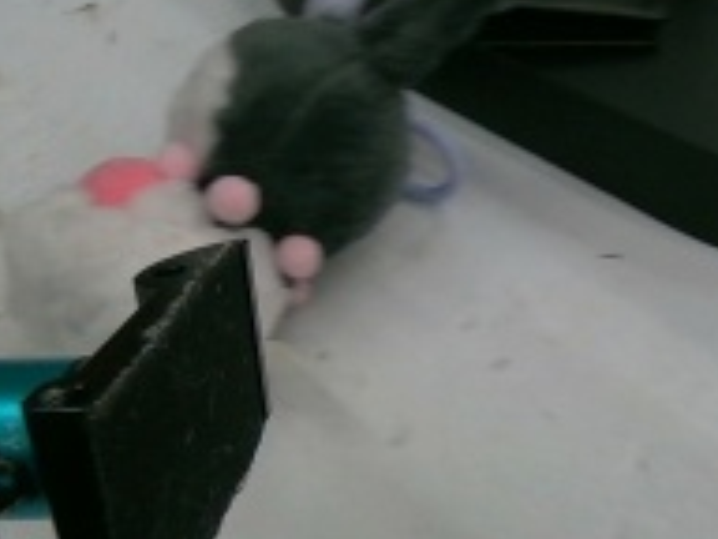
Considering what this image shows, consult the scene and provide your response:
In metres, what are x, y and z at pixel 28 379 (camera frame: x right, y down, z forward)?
(-0.033, 0.011, 0.088)

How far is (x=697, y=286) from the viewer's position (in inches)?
8.37

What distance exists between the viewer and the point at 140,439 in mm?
81

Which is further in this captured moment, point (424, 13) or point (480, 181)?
point (480, 181)

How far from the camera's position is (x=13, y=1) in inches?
13.29

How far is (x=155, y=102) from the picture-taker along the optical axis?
287 mm

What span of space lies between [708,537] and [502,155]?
0.14m

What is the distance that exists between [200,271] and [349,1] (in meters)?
0.12

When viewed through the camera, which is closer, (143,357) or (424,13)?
(143,357)

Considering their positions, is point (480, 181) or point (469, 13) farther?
point (480, 181)

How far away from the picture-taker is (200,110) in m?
0.19

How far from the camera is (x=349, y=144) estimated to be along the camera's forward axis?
0.19 meters

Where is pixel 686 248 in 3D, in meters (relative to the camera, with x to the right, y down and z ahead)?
(0.093, -0.006, 0.222)

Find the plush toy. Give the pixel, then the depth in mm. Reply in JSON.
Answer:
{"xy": [267, 166], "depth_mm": 183}

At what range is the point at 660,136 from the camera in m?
0.21

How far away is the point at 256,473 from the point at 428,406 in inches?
1.67

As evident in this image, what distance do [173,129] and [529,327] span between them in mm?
98

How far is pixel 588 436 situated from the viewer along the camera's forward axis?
184 millimetres
